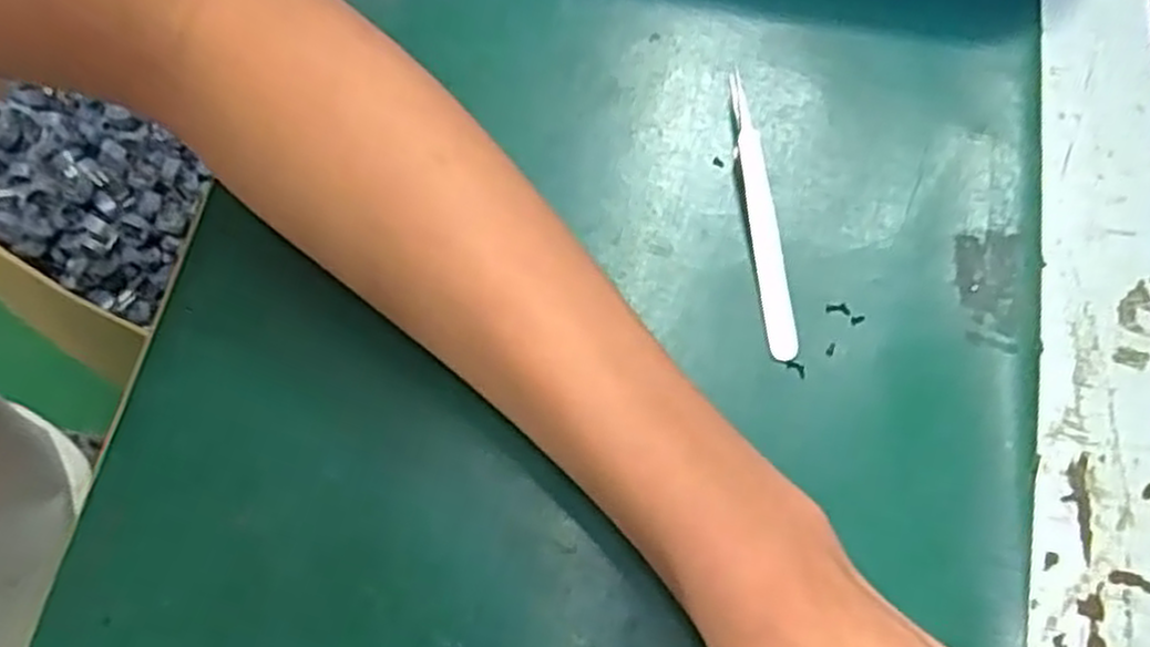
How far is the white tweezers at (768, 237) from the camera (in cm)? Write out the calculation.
Opposite edges: (733, 74), (787, 365)
Actual size parallel to the image plane ≈ 10.5 cm
Apparent size = √((787 - 733)² + (365 - 74)²) = 296 px
Focal length ≈ 860 px
Distance from the camera = focal length · actual size / apparent size = 860 · 10.5 / 296 = 30.5 cm
